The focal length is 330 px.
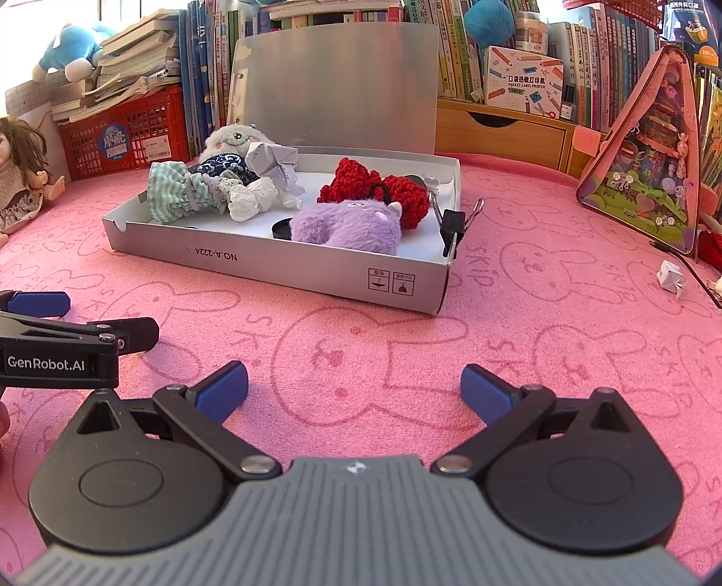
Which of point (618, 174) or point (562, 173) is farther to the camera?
point (562, 173)

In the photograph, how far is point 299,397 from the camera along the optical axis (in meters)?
0.150

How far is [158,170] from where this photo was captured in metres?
0.254

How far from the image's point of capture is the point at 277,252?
0.199 m

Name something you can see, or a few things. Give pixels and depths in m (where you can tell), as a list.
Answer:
- red crate (131, 135): 0.484 m
- small folded white paper (673, 277)
- pink triangular toy house (650, 153)
- doll (23, 176)
- box (316, 268): 0.197 m

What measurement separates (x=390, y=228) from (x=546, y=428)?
158 mm

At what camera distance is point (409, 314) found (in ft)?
0.647

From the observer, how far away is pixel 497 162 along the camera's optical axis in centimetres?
43.1

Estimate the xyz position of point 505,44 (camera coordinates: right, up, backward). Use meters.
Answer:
(0.219, 0.359, -0.365)

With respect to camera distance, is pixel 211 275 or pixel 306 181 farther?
pixel 306 181

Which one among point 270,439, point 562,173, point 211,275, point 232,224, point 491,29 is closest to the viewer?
point 270,439

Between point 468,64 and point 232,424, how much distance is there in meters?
0.560

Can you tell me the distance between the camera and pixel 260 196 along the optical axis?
0.291 m

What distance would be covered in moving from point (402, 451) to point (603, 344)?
149mm

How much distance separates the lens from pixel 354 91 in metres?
0.415

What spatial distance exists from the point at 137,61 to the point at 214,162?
1.233 ft

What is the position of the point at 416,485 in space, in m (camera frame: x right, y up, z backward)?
(0.010, -0.035, -0.050)

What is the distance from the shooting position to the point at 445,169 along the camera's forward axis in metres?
0.350
